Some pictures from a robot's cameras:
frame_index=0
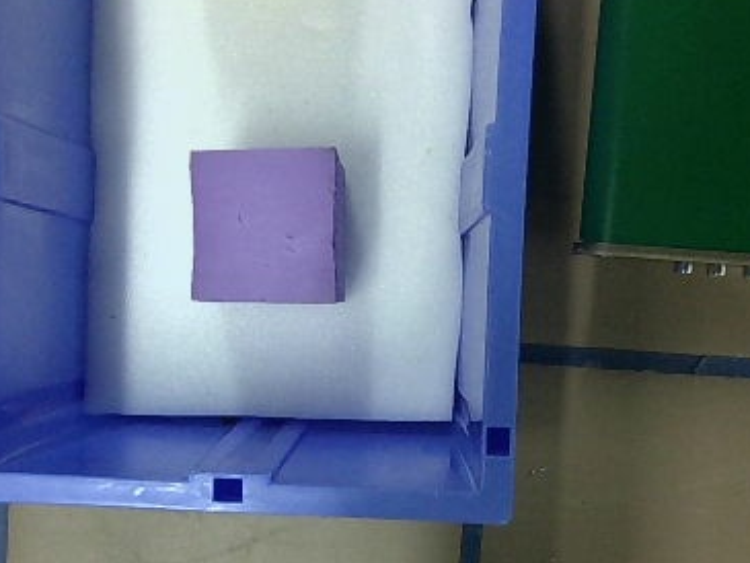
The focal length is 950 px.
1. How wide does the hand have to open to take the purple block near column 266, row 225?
2.3 inches.
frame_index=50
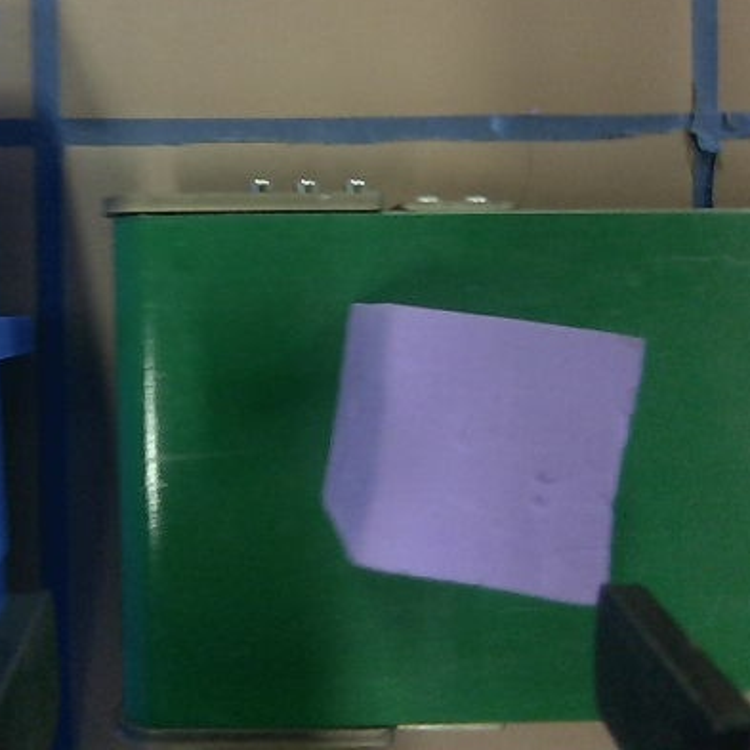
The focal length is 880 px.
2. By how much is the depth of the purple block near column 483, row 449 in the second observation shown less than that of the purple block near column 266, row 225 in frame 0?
4.8 inches.
